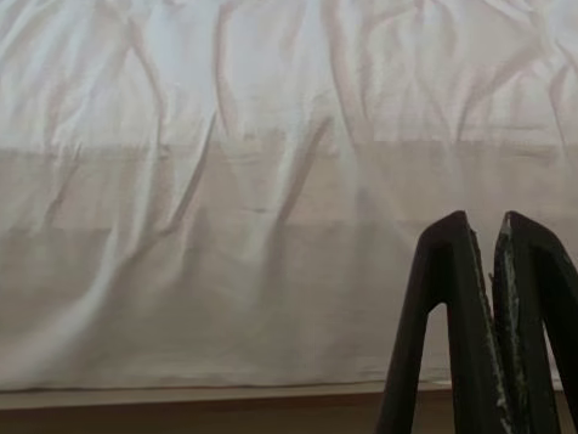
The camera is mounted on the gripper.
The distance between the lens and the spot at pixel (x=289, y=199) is 54.9 cm.
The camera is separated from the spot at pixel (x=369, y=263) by 56.4 cm.
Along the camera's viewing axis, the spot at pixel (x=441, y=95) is 53.1 cm out.
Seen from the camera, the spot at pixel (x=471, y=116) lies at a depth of 52.3 cm.
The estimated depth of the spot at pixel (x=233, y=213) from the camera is 55.9 cm.
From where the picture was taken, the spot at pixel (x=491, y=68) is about 53.7 cm away.
